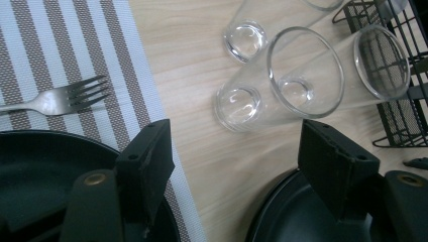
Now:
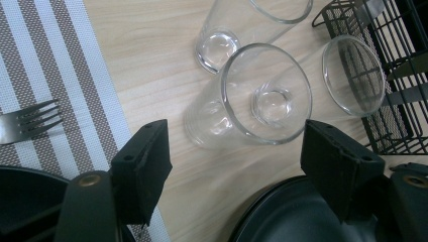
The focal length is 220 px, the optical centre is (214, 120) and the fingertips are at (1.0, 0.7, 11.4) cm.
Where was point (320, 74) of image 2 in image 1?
[351, 60]
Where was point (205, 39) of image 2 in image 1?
[233, 30]
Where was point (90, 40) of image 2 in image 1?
[130, 25]
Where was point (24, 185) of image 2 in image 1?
[74, 150]
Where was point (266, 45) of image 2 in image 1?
[305, 29]
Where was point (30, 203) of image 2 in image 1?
[78, 168]
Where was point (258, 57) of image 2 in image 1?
[291, 44]
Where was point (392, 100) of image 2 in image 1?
[411, 94]
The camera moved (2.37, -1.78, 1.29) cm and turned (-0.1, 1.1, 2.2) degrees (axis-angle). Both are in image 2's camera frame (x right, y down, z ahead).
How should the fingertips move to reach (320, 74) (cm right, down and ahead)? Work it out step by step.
Same point in image 1: (351, 60)
Lens distortion: small
With the camera's turn undone = (351, 60) rotated by (0.1, -1.1, -2.2) degrees = (343, 55)
Disparity in x = 343 - 320 = 23 px
Pixels from centre = 343 - 214 = 129 px
Depth = (focal length * move right - pixels from centre * move ahead) / disparity = (220 * 2.37 - 129 * 1.29) / 23 = (521.4 - 166.41) / 23 = 354.99 / 23 = 15.4 cm
Right of the camera = (x - centre x) * depth / focal length = (320 - 214) * 15.4 / 220 = 7.4 cm
Down from the camera = (y - centre y) * depth / focal length = (74 - 120) * 15.4 / 220 = -3.2 cm
From the fingertips = (right, down, depth) - fingertips = (7.4, -3.2, 15.4) - (1.0, 0.7, 11.4) = (6.4, -3.9, 4.0) cm
Would closing now pinch that exact spot? no
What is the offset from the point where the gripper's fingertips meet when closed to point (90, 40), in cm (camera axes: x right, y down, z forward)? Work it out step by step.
Same point in image 1: (130, 25)
Lens distortion: small
With the camera's turn undone = (130, 25) rotated by (0.1, -1.1, -2.2) degrees = (121, 27)
Disparity in x = 121 - 90 = 31 px
Pixels from centre = 121 - 214 = -93 px
Depth = (focal length * move right - pixels from centre * move ahead) / disparity = (220 * 2.37 - (-93) * 1.29) / 31 = (521.4 - (-119.97)) / 31 = 641.37 / 31 = 20.7 cm
Right of the camera ≈ -11.8 cm
Down from the camera ≈ -7.6 cm
From the fingertips = (right, down, depth) - fingertips = (-11.8, -7.6, 20.7) - (1.0, 0.7, 11.4) = (-12.8, -8.3, 9.3) cm
Would closing now pinch that exact spot? no
